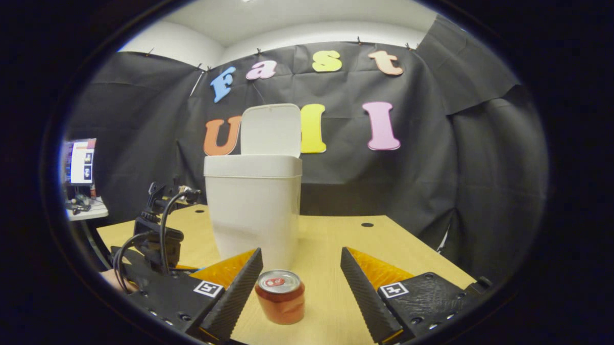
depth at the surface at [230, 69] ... 99 cm
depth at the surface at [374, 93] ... 73 cm
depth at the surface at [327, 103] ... 80 cm
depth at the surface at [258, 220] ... 28 cm
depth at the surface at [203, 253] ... 33 cm
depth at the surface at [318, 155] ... 79 cm
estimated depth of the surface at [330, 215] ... 78 cm
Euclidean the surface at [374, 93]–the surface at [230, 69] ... 115 cm
